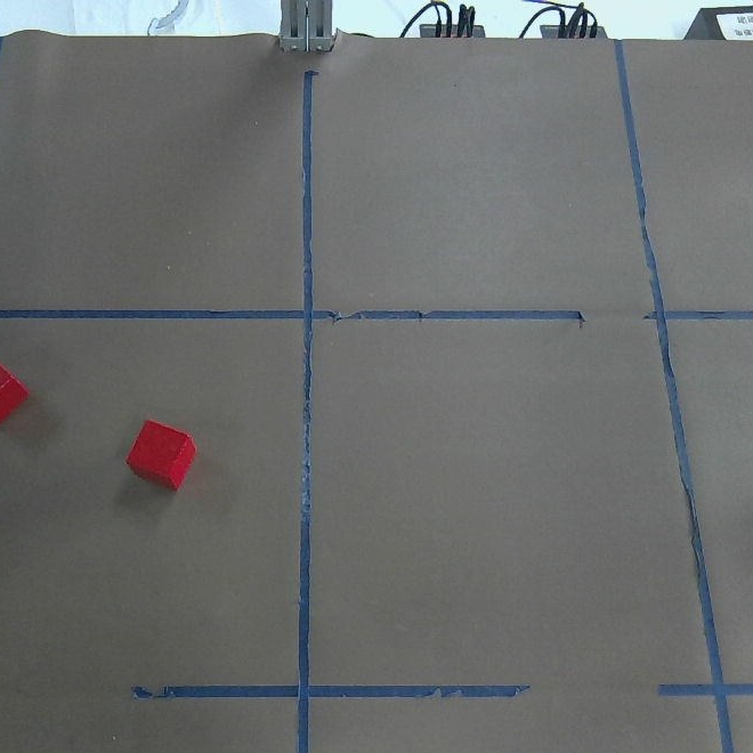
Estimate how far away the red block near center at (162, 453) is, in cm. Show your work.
True size ≈ 6.2 cm
Edge pixels: (134, 439), (189, 467)
Size in the image = √((189 - 134)² + (467 - 439)²) = 62 px
Focal length ≈ 800 px
Depth = focal length × true size / size in the image = 800 × 6.2 / 62 = 80.0 cm
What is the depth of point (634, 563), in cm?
80.1
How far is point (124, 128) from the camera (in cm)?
98.5
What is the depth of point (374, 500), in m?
0.823
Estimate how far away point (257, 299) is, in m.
0.900
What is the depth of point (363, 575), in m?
0.795
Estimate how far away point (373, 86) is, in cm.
101.7
